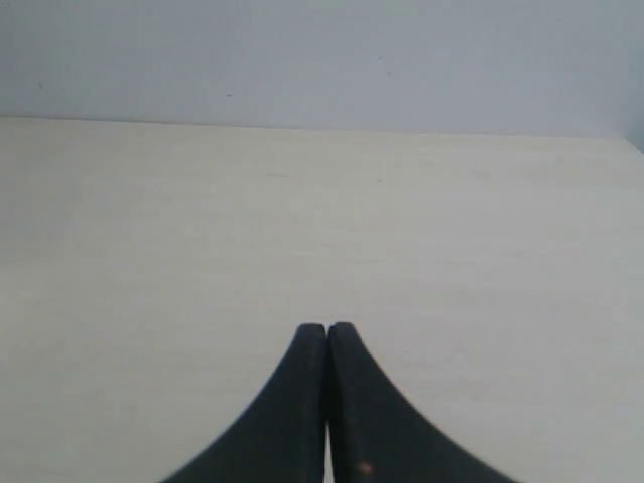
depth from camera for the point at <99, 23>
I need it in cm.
61.8 cm.
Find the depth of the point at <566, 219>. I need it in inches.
20.0 in.
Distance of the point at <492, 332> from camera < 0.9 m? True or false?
True.
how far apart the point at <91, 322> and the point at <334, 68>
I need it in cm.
42.6 cm.
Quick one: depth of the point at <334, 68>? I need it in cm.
63.9 cm.
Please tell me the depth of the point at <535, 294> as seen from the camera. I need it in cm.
41.1 cm.
